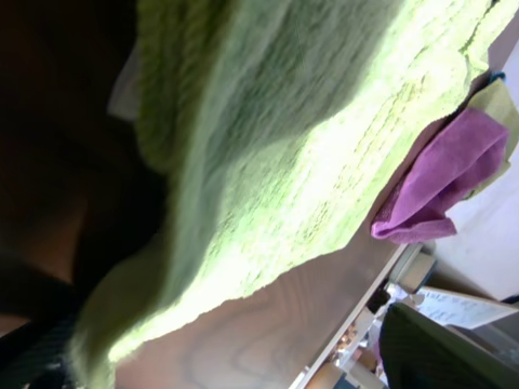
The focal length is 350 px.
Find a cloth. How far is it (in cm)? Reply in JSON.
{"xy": [460, 158], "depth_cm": 38.7}
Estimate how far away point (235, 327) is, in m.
0.230
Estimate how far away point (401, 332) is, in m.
0.084
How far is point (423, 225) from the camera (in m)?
0.451
